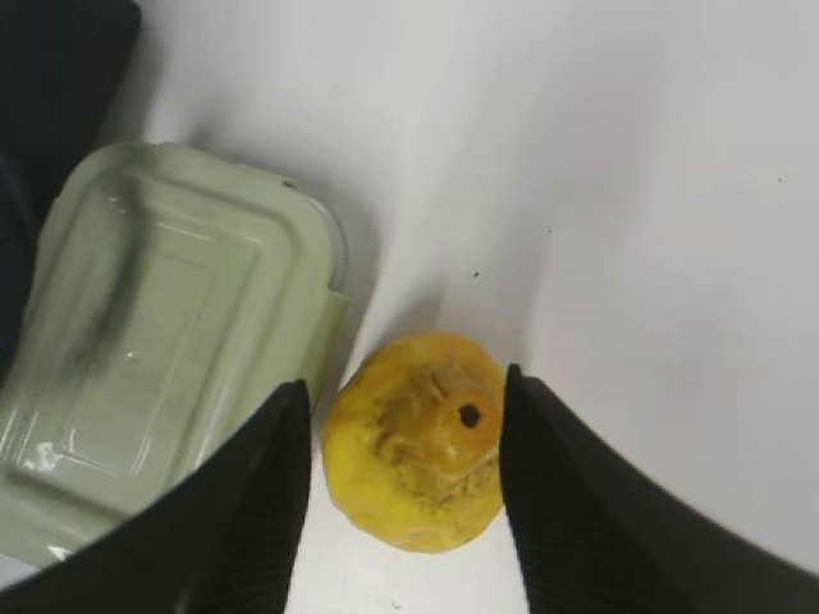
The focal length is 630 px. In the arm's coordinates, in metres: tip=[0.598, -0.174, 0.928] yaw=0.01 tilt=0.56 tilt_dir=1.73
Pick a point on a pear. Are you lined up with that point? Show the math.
Pear: at (415, 441)
Where the gripper would land: (421, 397)
Offset right in the image ≈ -0.002 m
Offset up in the image ≈ -0.012 m
Image right, in the arm's axes = (cos(yaw), sin(yaw)) = (cos(0.01), sin(0.01)) = (1.000, 0.010)
Image up, in the arm's axes = (-sin(yaw), cos(yaw)) = (-0.010, 1.000)
Move = offset right · image right + offset up · image up = -0.002 · (1.000, 0.010) + (-0.012) · (-0.010, 1.000) = (-0.002, -0.012) m
New position = tip + move = (0.598, -0.174) + (-0.002, -0.012) = (0.596, -0.186) m
Length of the move = √((-0.002)² + (-0.012)²) = 0.012 m
Lined up (within 0.02 m)? 0.012 < 0.02, so yes
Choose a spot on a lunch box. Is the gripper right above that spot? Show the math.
Lunch box: at (166, 347)
Where the gripper would land: (421, 397)
Offset right in the image ≈ -0.085 m
Offset up in the image ≈ 0.016 m
Image right, in the arm's axes = (cos(yaw), sin(yaw)) = (cos(0.01), sin(0.01)) = (1.000, 0.010)
Image up, in the arm's axes = (-sin(yaw), cos(yaw)) = (-0.010, 1.000)
Move = offset right · image right + offset up · image up = -0.085 · (1.000, 0.010) + 0.016 · (-0.010, 1.000) = (-0.085, 0.015) m
New position = tip + move = (0.598, -0.174) + (-0.085, 0.015) = (0.513, -0.159) m
Length of the move = √((-0.085)² + 0.015²) = 0.086 m
Lined up (within 0.02 m)? 0.086 ≥ 0.02, so no
